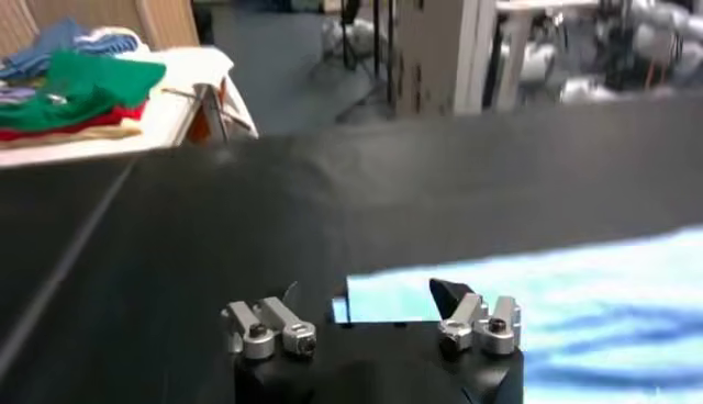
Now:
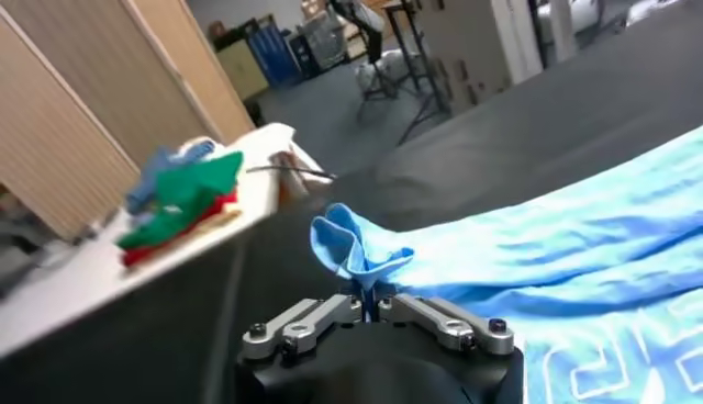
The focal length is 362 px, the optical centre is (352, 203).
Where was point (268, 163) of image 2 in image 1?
[191, 90]
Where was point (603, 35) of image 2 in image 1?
[542, 94]
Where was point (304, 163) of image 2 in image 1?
[233, 103]
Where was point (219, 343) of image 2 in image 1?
[61, 265]
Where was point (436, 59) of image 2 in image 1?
[399, 52]
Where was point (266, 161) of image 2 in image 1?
[189, 88]
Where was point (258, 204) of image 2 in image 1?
[163, 131]
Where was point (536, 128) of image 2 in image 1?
[441, 164]
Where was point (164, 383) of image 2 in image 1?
out of view
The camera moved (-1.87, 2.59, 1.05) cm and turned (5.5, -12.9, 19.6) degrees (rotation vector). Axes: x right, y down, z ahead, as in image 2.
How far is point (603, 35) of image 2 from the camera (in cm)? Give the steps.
Match in image 1: (542, 94)
Lens distortion: small
With the camera's turn undone = (542, 94) rotated by (-5.5, 12.9, -19.6) degrees = (600, 40)
Shift in y = 40 - 35 = 5 px, too small to triangulate
Depth ≈ 237.7 cm
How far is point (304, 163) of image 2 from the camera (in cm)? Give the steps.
Match in image 1: (233, 103)
Lens distortion: small
With the camera's turn undone = (233, 103) rotated by (-5.5, 12.9, -19.6) degrees = (300, 172)
Shift in y = 172 - 163 = 9 px, too small to triangulate
Depth ≈ 112.7 cm
